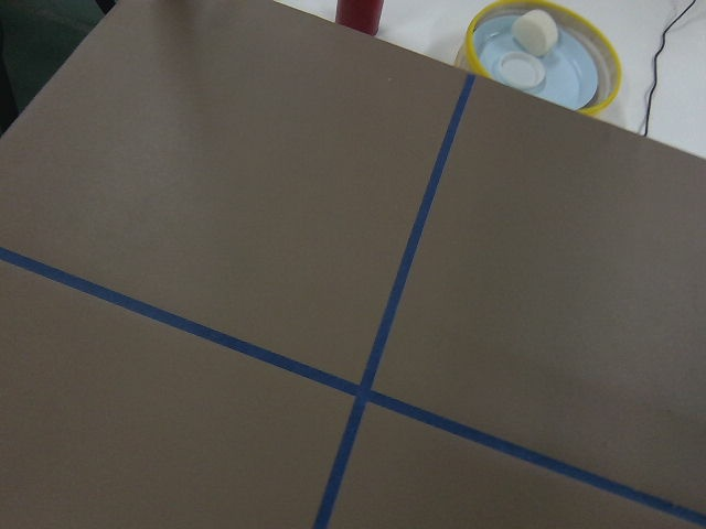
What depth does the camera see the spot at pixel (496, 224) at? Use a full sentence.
The depth of the spot at pixel (496, 224) is 51.5 cm.
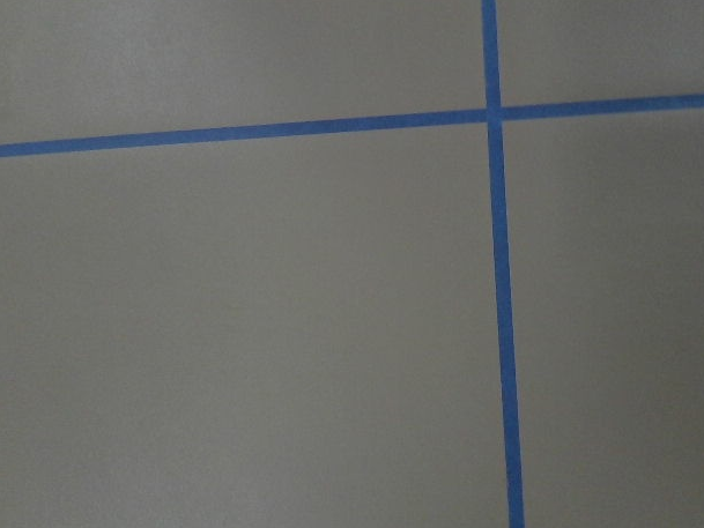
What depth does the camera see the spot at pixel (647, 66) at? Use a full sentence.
The depth of the spot at pixel (647, 66) is 36.6 cm.
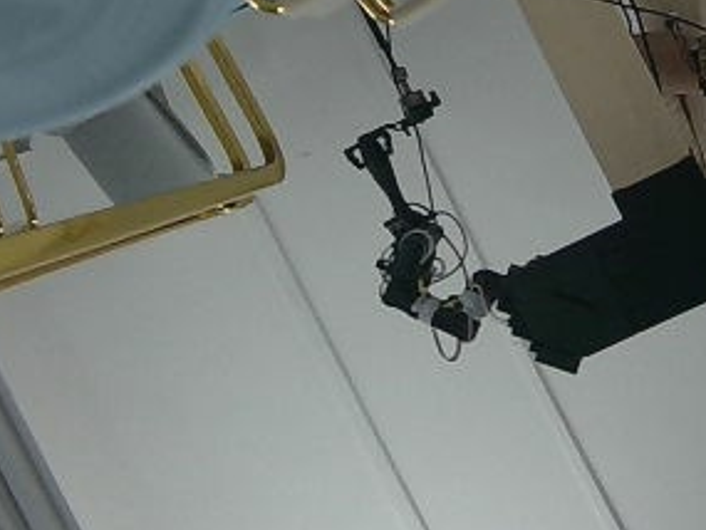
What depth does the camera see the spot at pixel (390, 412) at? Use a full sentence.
The depth of the spot at pixel (390, 412) is 275.7 cm.
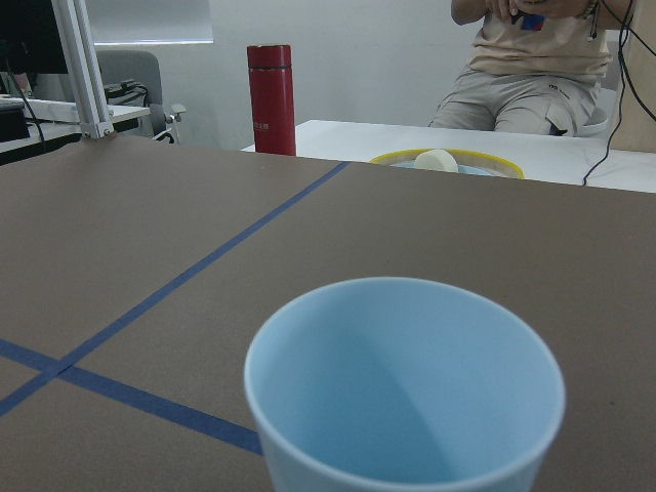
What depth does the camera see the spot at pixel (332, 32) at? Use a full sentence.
The depth of the spot at pixel (332, 32) is 234.7 cm.
